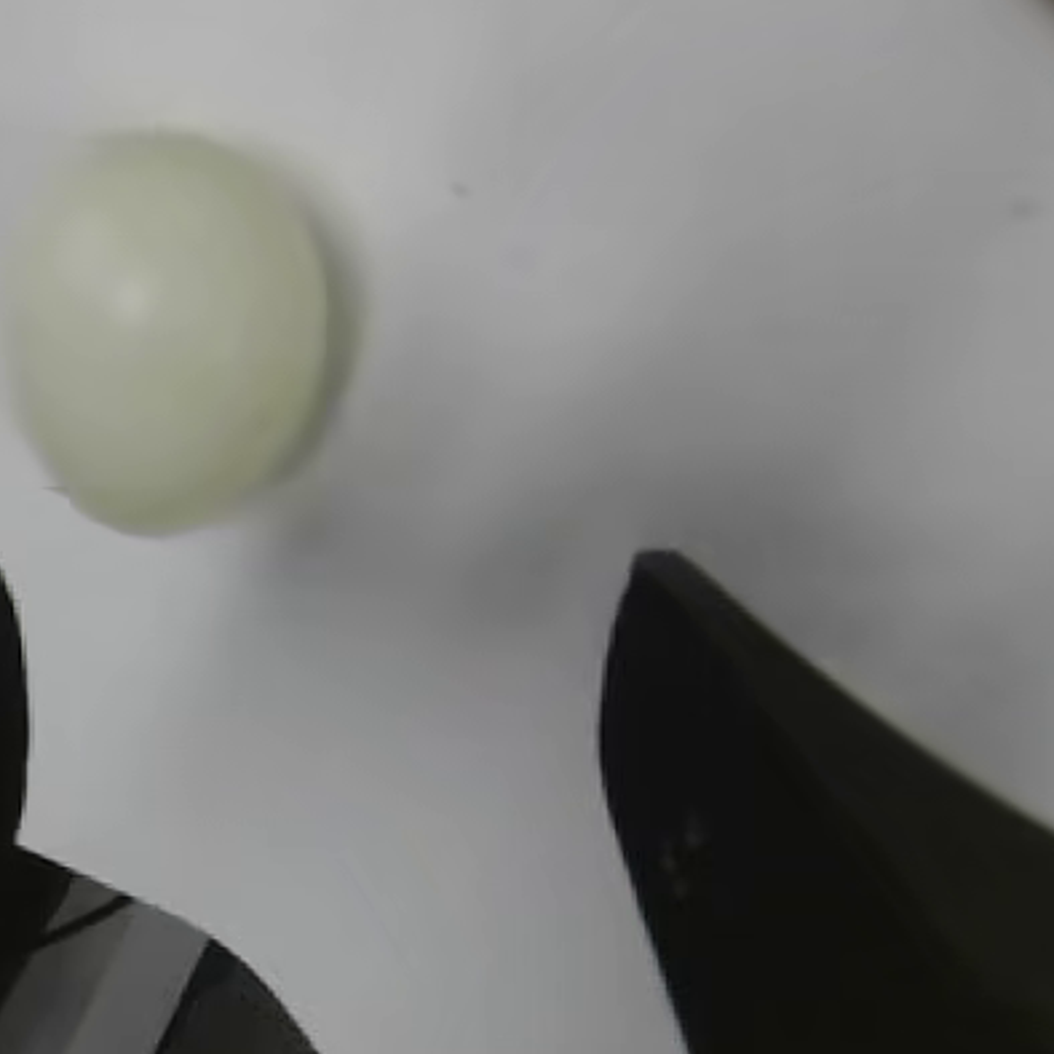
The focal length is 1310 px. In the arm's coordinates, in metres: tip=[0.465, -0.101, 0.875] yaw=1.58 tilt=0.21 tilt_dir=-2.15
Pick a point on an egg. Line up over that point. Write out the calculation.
Egg: at (172, 327)
Spot straight below the gripper: (410, 381)
Offset right in the picture ≈ -0.027 m
Offset up in the picture ≈ 0.019 m
Picture right, in the arm's axes = (cos(yaw), sin(yaw)) = (cos(1.58), sin(1.58)) = (-0.009, 1.000)
Picture up, in the arm's axes = (-sin(yaw), cos(yaw)) = (-1.000, -0.009)
Move = offset right * picture right + offset up * picture up = -0.027 * (-0.009, 1.000) + 0.019 * (-1.000, -0.009) = (-0.019, -0.027) m
Target = tip + move = (0.465, -0.101) + (-0.019, -0.027) = (0.446, -0.128) m
Length of the move = sqrt((-0.019)^2 + (-0.027)^2) = 0.033 m
Already lined up (within 0.02 m)? 0.033 >= 0.02, so no
